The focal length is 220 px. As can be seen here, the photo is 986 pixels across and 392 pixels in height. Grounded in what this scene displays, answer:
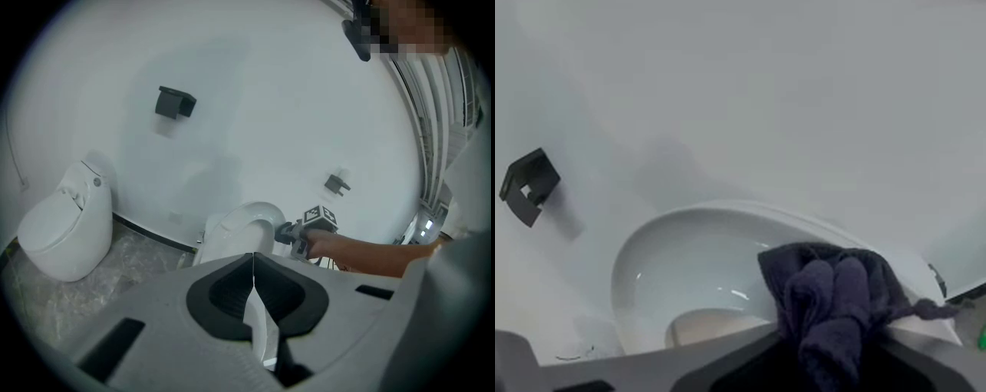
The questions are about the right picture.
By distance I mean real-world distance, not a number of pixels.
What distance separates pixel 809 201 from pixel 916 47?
36.0 centimetres

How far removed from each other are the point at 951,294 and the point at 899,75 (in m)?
0.709

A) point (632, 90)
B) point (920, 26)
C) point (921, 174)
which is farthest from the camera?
point (632, 90)

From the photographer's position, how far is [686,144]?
0.453m

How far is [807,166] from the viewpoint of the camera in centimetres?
41.2

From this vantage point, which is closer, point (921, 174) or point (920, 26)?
point (920, 26)

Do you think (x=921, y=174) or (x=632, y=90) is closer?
(x=921, y=174)

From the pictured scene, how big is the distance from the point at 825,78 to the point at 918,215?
1.188 ft

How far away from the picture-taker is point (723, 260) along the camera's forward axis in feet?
0.506

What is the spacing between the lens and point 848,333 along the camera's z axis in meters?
0.068

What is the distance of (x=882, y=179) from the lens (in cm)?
38.1

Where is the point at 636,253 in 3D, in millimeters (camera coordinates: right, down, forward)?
(-79, 40, 169)

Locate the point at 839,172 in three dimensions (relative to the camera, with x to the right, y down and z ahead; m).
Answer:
(0.188, -0.049, 0.400)

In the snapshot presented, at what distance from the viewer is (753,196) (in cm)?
46.5

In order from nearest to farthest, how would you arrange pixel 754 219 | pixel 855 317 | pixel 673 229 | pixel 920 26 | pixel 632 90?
pixel 855 317 → pixel 754 219 → pixel 673 229 → pixel 920 26 → pixel 632 90

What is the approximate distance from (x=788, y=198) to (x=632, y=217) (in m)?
0.392

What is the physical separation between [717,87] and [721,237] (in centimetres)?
32.9

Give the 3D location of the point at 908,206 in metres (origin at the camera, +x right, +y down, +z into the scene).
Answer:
(0.358, 0.017, 0.386)

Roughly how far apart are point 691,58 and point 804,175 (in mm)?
297

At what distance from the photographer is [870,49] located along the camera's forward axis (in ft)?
0.958

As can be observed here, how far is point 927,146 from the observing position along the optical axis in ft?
1.058

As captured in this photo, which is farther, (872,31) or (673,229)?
(872,31)

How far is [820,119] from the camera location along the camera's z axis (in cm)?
36.8
